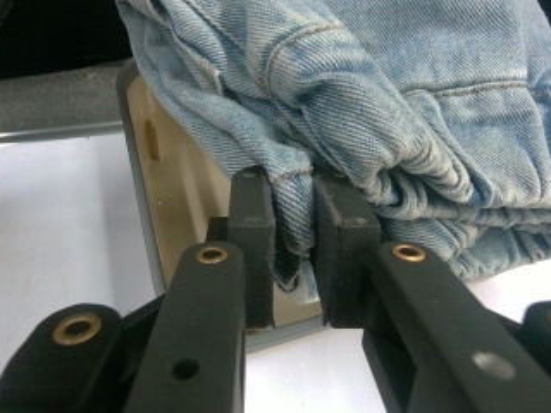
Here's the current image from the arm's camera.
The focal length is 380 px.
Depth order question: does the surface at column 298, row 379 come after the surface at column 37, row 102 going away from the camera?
nope

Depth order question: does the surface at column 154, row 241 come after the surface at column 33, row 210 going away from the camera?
nope

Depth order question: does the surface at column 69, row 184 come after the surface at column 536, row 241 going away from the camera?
yep

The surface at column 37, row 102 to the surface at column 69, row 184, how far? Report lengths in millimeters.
954

